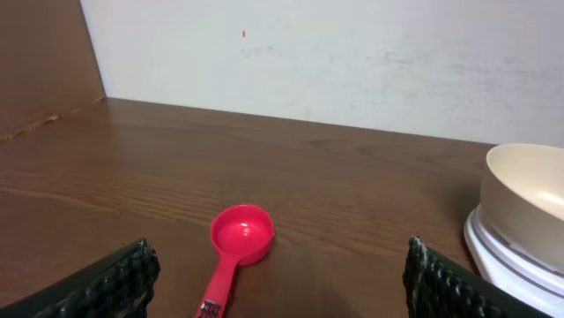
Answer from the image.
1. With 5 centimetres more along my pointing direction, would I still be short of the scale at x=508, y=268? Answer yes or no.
yes
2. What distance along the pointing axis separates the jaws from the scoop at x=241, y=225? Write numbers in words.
eighteen centimetres
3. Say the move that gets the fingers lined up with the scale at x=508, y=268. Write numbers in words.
right by twenty-one centimetres, then down by fourteen centimetres
